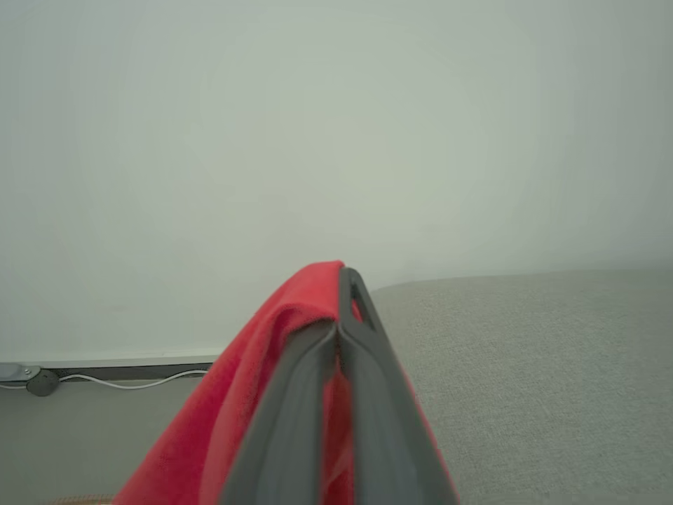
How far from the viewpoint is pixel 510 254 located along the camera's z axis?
0.632 metres

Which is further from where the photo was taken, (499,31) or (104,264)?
(104,264)

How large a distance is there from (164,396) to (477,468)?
0.657 meters

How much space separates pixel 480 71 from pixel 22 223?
78.0 centimetres

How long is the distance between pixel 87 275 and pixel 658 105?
3.203 feet

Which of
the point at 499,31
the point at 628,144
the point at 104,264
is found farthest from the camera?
the point at 104,264

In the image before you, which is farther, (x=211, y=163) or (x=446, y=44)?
(x=211, y=163)

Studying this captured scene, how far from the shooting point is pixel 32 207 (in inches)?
22.11

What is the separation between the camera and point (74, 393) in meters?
0.701

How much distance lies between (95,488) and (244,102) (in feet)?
2.151

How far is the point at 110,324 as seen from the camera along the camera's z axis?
0.680 metres

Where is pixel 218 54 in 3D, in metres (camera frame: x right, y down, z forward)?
(-0.162, -0.273, 0.465)

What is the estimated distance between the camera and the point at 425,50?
18.38 inches

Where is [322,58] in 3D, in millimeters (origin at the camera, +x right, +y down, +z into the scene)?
(-19, -267, 472)

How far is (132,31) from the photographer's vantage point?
17.55 inches

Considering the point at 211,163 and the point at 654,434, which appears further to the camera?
the point at 211,163

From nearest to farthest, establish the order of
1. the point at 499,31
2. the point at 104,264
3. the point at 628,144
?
1. the point at 499,31
2. the point at 628,144
3. the point at 104,264

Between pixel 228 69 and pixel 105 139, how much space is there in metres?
0.225

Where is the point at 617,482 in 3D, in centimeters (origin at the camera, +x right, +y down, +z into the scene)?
(17.4, 14.3, 21.2)

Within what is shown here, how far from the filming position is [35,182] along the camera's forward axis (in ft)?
1.777

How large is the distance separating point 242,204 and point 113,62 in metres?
0.266

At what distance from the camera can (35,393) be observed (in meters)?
0.686

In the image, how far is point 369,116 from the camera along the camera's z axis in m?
0.513
